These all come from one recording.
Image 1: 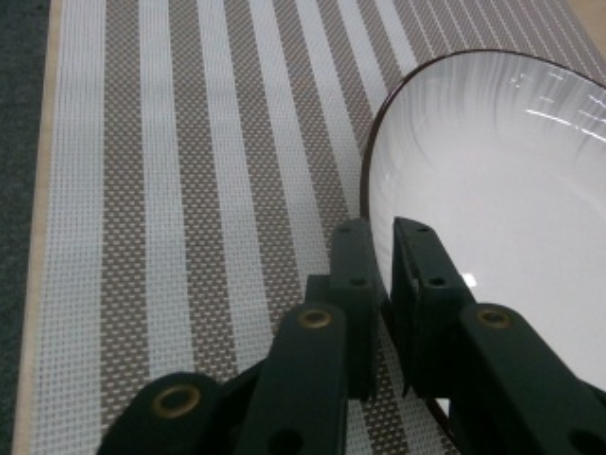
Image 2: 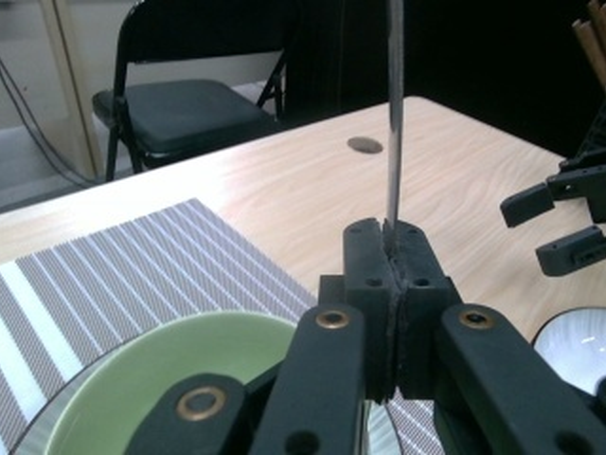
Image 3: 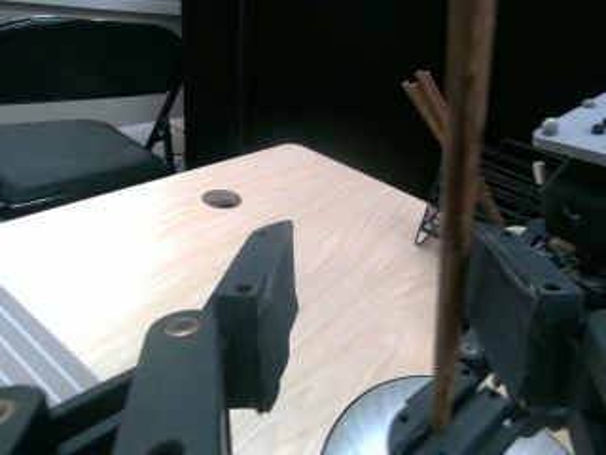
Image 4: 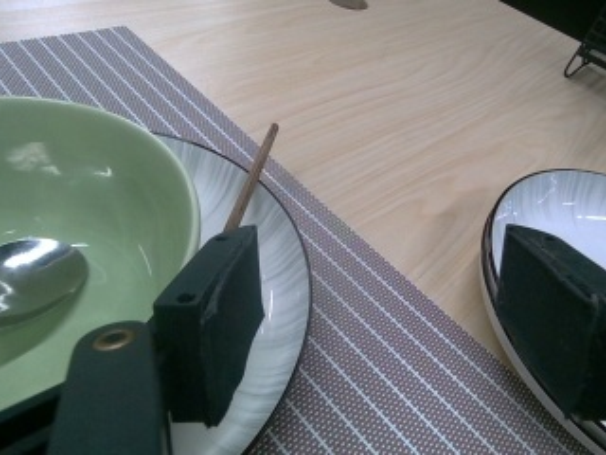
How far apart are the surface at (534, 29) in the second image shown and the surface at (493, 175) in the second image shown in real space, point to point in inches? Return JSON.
{"estimate_in": 27.9}
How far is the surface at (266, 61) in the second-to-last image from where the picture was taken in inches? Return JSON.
{"estimate_in": 58.1}
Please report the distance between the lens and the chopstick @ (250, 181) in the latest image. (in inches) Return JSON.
{"estimate_in": 7.7}
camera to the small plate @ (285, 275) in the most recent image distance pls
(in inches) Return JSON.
{"estimate_in": 7.0}
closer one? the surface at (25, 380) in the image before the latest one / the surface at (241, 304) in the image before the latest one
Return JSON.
{"estimate": "surface at (241, 304) in the image before the latest one"}
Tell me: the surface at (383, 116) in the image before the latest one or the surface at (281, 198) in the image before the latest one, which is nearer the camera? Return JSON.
{"estimate": "surface at (281, 198) in the image before the latest one"}
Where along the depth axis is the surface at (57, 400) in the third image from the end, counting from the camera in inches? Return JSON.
{"estimate_in": 8.4}
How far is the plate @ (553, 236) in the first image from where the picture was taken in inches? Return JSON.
{"estimate_in": 6.7}
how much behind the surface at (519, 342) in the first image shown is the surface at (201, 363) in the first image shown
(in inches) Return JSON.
{"estimate_in": 2.3}
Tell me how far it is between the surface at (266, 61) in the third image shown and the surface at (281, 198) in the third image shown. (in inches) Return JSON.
{"estimate_in": 41.9}
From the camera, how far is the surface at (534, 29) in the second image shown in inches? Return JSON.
{"estimate_in": 38.5}
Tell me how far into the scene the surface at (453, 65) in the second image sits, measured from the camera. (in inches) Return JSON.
{"estimate_in": 47.4}
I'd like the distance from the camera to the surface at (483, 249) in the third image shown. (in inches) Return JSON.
{"estimate_in": 3.3}
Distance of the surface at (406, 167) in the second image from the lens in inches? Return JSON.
{"estimate_in": 20.2}
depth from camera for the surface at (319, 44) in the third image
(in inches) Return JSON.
{"estimate_in": 50.6}
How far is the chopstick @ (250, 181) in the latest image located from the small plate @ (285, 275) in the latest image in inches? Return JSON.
{"estimate_in": 1.9}
